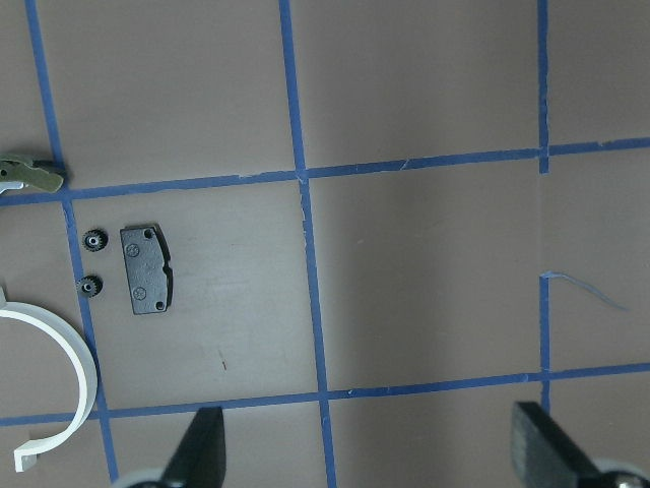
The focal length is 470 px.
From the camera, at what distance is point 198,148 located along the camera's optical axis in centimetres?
46.7

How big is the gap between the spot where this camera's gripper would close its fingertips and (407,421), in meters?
0.39

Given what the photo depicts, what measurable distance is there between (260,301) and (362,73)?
0.25m

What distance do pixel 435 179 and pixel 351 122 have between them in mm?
101

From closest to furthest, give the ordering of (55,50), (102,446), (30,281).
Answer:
(55,50)
(30,281)
(102,446)

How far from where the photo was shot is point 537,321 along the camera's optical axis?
49.8 cm

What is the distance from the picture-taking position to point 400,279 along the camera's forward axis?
49.0cm

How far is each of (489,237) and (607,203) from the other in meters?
0.12

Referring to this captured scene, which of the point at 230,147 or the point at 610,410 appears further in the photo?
the point at 610,410

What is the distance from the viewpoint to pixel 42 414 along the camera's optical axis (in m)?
0.51

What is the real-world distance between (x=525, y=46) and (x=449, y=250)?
21.0 cm

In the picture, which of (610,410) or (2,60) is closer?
(2,60)

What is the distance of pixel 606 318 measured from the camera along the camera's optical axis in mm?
499

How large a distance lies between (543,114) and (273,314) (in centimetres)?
33.8

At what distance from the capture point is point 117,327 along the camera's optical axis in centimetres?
49.7

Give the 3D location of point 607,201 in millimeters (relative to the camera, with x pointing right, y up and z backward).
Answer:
(285, 45, -478)

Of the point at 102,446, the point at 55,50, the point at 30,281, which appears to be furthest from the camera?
the point at 102,446

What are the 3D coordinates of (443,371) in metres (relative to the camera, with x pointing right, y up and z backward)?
(0.124, -0.135, -0.507)

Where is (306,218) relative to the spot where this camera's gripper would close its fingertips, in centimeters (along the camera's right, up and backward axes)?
(-3.4, 8.6, -31.9)

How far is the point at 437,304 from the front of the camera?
1.623 feet

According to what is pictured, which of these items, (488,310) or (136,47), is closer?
(136,47)

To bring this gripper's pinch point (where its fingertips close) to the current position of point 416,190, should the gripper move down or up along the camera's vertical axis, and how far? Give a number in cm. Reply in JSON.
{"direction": "up", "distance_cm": 11.3}

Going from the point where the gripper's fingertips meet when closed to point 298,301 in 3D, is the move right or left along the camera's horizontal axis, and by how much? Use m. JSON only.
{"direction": "left", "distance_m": 0.043}

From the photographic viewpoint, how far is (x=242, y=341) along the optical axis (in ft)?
1.64

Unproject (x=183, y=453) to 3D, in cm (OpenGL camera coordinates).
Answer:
(-3.6, -5.2, -11.7)

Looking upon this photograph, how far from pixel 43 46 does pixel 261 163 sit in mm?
235

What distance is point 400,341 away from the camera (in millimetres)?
501
